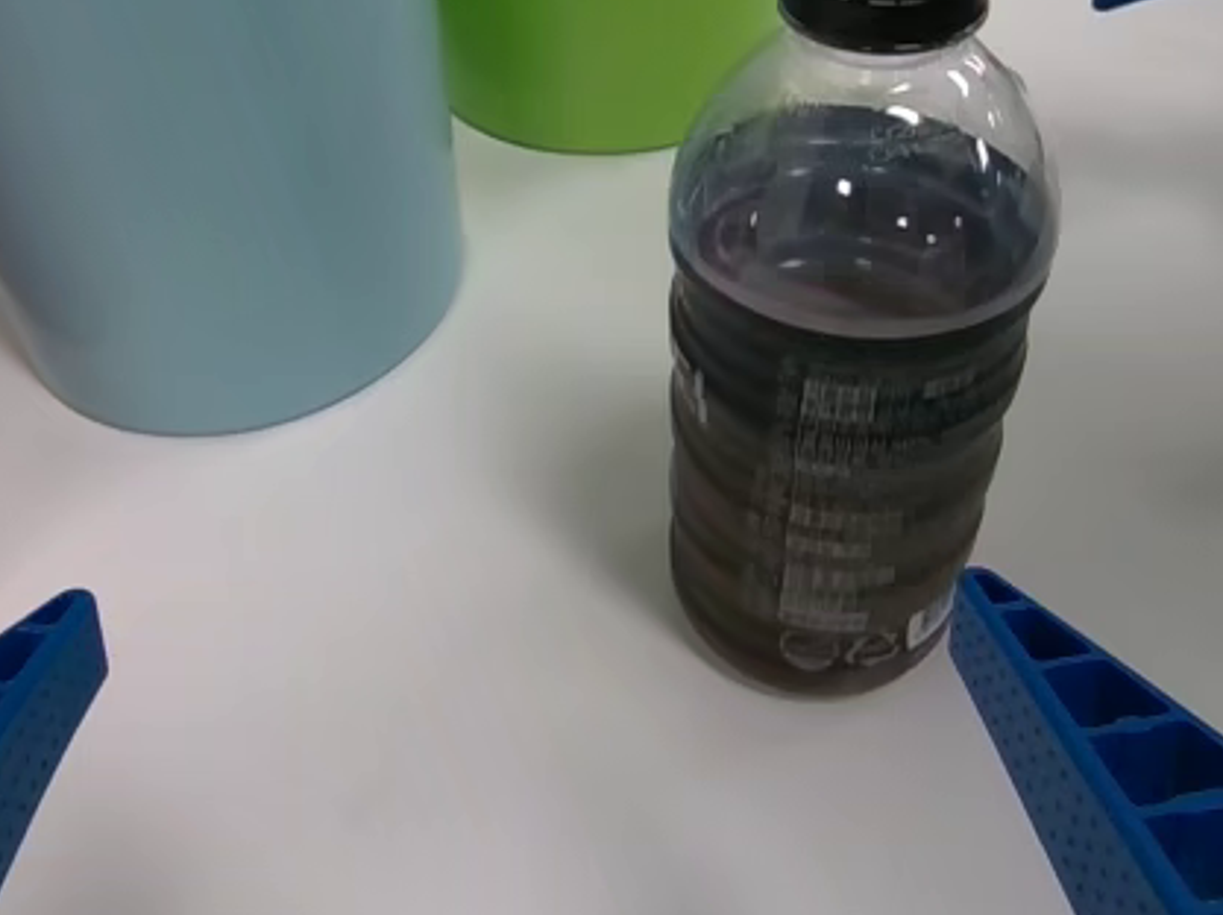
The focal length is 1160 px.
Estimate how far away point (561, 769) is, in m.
0.257
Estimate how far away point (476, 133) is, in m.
0.461
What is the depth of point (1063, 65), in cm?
45.8
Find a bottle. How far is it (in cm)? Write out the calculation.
Position in the image: (863, 253)
Edge pixels: (676, 263), (1048, 263)
Apparent size = 1048 - 676 = 372 px
True size ≈ 6.3 cm
Depth = focal length · true size / apparent size = 1160 · 6.3 / 372 = 19.6 cm
